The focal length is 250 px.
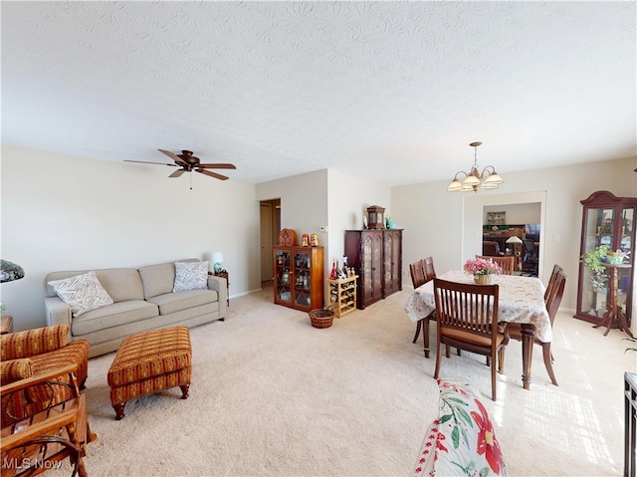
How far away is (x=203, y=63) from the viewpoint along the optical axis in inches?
56.9

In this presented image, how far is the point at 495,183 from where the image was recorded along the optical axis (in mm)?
2770

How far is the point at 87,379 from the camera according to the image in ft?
7.44

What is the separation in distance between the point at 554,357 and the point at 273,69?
3.69m

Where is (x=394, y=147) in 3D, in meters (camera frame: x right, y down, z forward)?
(0.93, -1.11, 3.03)

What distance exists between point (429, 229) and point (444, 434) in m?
5.12

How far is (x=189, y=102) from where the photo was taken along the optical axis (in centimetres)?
190

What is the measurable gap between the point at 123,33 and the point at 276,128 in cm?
133

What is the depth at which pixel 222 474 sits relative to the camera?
1.41m

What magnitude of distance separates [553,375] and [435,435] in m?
2.33

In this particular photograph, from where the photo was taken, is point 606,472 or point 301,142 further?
point 301,142

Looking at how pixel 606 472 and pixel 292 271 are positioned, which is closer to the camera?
pixel 606 472

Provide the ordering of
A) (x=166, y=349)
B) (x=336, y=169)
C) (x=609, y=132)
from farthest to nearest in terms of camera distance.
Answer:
(x=336, y=169) > (x=609, y=132) > (x=166, y=349)

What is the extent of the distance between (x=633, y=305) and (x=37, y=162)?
7631 millimetres

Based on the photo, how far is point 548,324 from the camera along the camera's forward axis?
205cm

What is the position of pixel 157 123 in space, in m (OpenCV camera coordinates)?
(-1.48, -1.05, 2.28)

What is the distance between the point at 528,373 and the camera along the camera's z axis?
209cm

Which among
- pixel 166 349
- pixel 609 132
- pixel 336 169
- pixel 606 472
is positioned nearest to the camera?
pixel 606 472

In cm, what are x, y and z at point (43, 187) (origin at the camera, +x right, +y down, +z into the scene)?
(-340, -63, 307)

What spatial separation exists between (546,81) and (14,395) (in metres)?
3.92

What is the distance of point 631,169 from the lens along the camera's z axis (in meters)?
3.46

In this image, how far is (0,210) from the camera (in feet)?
9.32

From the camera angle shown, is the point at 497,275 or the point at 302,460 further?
the point at 497,275
